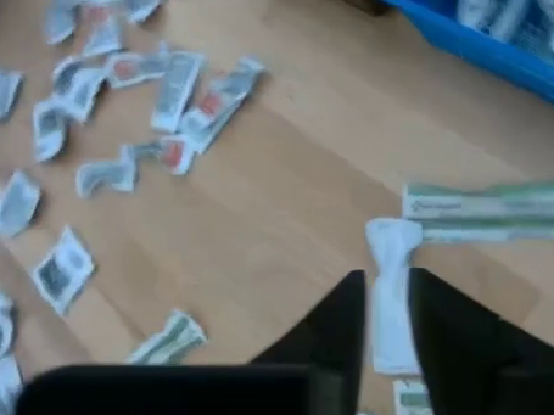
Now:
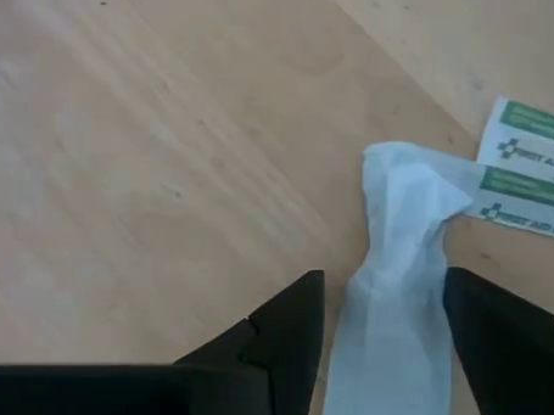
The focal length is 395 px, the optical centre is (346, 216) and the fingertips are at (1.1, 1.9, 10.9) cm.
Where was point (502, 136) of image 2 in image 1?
[411, 201]
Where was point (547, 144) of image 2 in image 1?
[432, 199]
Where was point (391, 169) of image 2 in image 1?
[378, 232]
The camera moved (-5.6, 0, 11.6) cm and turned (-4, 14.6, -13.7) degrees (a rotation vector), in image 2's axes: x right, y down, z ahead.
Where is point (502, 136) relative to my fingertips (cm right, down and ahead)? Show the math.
In image 1: (411, 201)
Lens distortion: small
Without the rotation = (411, 201) rotated by (4, -14.6, 13.7) degrees = (316, 177)
Shift in x = 316 − 502 = -186 px
Pixels from centre = 316 − 346 = -30 px
Depth = (focal length × move right − pixels from centre × move ahead) ÷ shift = (395 × (-5.6) − (-30) × 11.6) ÷ (-186) = (-2212 − (-348)) ÷ (-186) = -1864 ÷ (-186) = 10.0 cm
Right of the camera = (x − centre x) × depth ÷ focal length = (502 − 346) × 10.0 ÷ 395 = 3.9 cm
Down from the camera = (y − centre y) × depth ÷ focal length = (136 − 216) × 10.0 ÷ 395 = -2.0 cm
Offset = (right, down, depth) − fingertips = (3.9, -2.0, 10.0) − (1.1, 1.9, 10.9) = (2.8, -3.9, -0.9) cm
Would closing now pinch that exact spot? no
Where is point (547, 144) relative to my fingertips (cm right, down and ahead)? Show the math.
In image 1: (432, 199)
Lens distortion: small
Without the rotation = (432, 199) rotated by (4, -14.6, 13.7) degrees = (336, 181)
Shift in x = 336 − 547 = -211 px
Pixels from centre = 336 − 346 = -10 px
Depth = (focal length × move right − pixels from centre × move ahead) ÷ shift = (395 × (-5.6) − (-10) × 11.6) ÷ (-211) = (-2212 − (-116)) ÷ (-211) = -2096 ÷ (-211) = 9.9 cm
Right of the camera = (x − centre x) × depth ÷ focal length = (547 − 346) × 9.9 ÷ 395 = 5.0 cm
Down from the camera = (y − centre y) × depth ÷ focal length = (144 − 216) × 9.9 ÷ 395 = -1.8 cm
Offset = (right, down, depth) − fingertips = (5.0, -1.8, 9.9) − (1.1, 1.9, 10.9) = (3.9, -3.7, -1.0) cm
Would closing now pinch that exact spot? no
